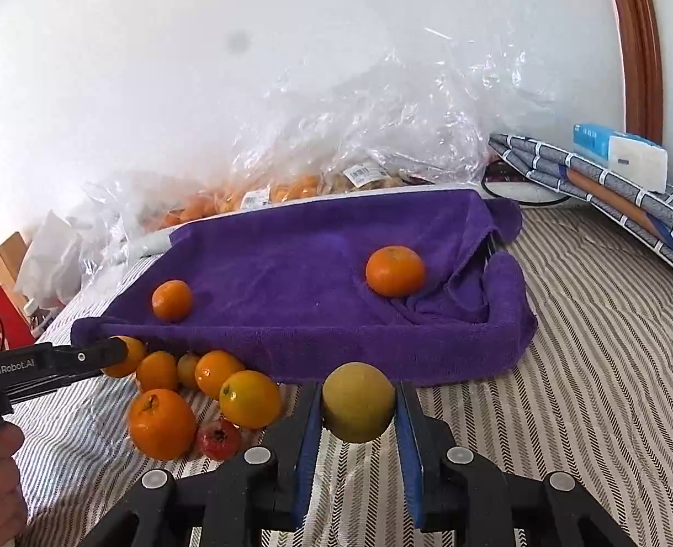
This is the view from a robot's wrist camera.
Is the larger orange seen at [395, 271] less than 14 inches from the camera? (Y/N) Y
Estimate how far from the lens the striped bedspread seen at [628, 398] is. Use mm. About 124 millimetres from the camera.
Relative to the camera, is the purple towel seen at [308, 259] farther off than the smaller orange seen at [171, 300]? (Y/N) Y
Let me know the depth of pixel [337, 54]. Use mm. 434 millimetres, roughly.
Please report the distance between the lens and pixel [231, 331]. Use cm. The camera is 19.8 centimetres from pixel [231, 331].
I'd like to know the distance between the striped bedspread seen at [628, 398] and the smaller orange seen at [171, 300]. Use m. Just about 0.344 metres.
